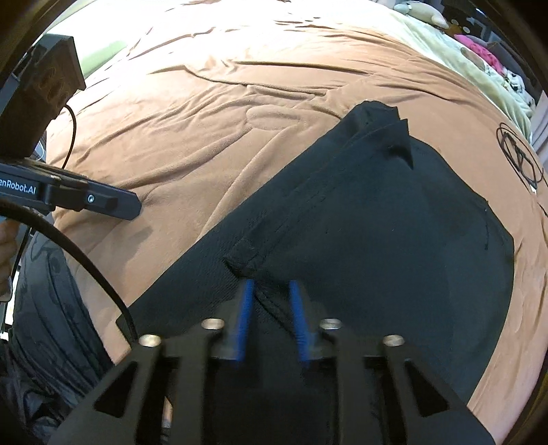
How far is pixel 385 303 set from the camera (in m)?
0.117

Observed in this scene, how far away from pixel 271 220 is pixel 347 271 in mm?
55

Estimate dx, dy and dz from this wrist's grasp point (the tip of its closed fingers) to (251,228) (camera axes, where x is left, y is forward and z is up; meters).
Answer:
(0.013, 0.002, 0.040)

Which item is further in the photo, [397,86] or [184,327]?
[397,86]

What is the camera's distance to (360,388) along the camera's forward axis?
0.047 metres

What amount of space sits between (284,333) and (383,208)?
10.6cm

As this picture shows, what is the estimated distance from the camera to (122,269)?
129 mm

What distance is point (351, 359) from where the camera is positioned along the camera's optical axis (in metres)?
0.060

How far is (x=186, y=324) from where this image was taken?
0.107 metres

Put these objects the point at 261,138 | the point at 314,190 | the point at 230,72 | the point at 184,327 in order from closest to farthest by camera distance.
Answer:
the point at 184,327, the point at 314,190, the point at 261,138, the point at 230,72

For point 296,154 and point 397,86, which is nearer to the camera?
point 296,154

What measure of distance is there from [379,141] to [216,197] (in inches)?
5.41

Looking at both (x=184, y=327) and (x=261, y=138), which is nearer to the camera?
(x=184, y=327)

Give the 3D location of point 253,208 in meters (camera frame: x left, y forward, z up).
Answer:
(0.012, 0.138, 0.017)

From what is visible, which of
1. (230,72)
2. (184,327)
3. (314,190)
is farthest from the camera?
(230,72)

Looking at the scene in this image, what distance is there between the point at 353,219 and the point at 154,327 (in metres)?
0.140

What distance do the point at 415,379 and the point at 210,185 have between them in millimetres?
168

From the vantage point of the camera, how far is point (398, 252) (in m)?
0.127

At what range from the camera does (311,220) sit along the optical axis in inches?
5.20

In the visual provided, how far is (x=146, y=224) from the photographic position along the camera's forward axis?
143 millimetres

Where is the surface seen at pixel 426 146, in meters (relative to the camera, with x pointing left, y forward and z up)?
(-0.172, 0.183, 0.098)

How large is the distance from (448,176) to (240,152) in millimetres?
211

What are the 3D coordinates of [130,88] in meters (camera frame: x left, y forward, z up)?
(0.262, 0.267, 0.270)

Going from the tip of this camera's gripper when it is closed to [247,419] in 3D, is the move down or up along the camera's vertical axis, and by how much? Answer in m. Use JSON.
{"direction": "down", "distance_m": 0.070}

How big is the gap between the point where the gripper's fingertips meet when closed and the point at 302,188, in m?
0.070

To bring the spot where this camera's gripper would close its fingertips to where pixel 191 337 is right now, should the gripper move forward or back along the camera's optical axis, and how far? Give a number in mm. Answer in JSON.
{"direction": "back", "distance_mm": 59}

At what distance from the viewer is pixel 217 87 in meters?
0.227
